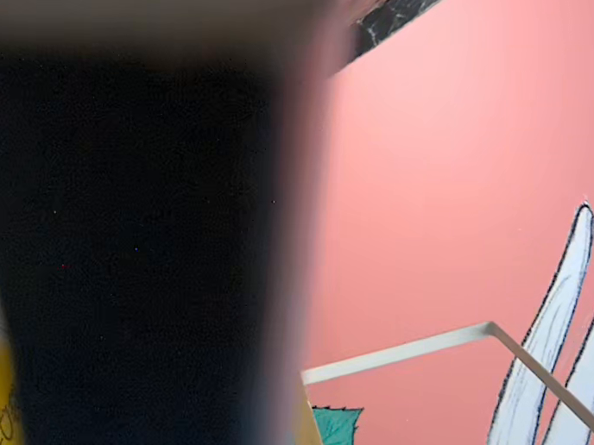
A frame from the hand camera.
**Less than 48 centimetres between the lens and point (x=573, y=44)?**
No

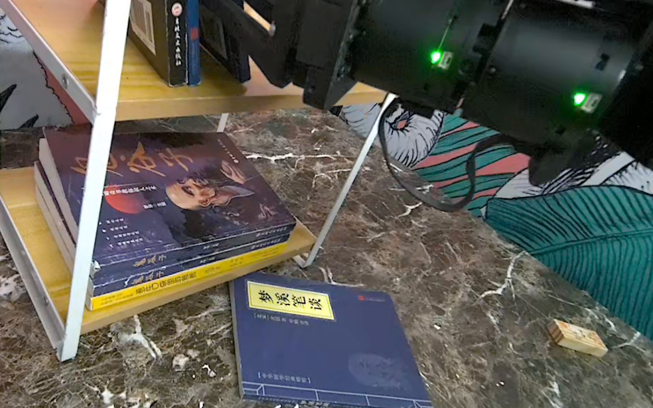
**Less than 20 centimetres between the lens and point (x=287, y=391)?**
No

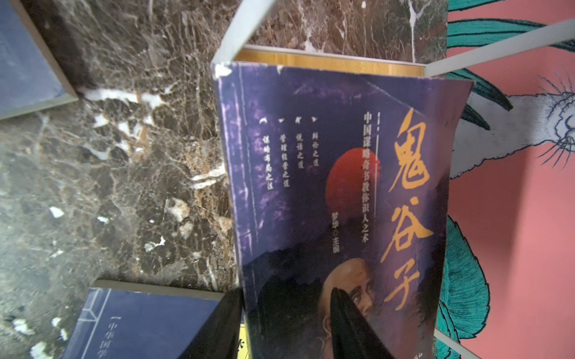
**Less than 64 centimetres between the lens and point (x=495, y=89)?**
Yes

